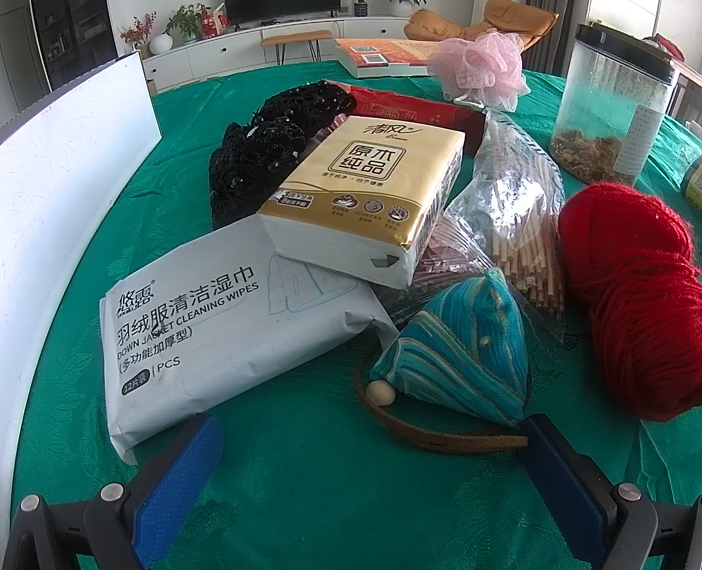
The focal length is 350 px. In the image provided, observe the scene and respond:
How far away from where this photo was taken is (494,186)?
0.130 metres

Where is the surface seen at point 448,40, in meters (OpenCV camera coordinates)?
(0.092, -0.247, 0.274)

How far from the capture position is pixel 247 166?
15.9cm

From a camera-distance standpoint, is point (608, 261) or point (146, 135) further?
point (146, 135)

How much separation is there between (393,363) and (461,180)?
0.140 meters

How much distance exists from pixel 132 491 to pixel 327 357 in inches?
3.19

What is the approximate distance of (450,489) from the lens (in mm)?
91

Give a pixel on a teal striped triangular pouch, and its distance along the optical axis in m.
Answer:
(456, 358), 0.093 m

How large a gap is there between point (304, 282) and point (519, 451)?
3.66 inches

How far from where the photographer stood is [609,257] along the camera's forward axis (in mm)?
102

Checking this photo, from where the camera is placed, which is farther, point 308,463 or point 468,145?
point 468,145

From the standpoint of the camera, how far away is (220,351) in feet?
0.348

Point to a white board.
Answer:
(24, 199)

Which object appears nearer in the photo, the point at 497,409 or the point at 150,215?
the point at 497,409

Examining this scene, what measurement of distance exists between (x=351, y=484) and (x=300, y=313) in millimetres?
57

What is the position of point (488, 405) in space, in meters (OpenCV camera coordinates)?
(0.041, 0.035, 0.094)

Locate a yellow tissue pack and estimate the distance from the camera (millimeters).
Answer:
(369, 199), 107 millimeters

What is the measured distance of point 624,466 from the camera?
8.6cm

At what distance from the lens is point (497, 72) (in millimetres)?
254

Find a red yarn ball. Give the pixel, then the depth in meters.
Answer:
[645, 295], 0.085 meters

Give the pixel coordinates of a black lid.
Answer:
(628, 53)

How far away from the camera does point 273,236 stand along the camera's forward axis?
4.73 inches

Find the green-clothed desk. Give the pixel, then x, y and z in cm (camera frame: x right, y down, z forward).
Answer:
(308, 550), at (-1.4, 7.7, 8.0)
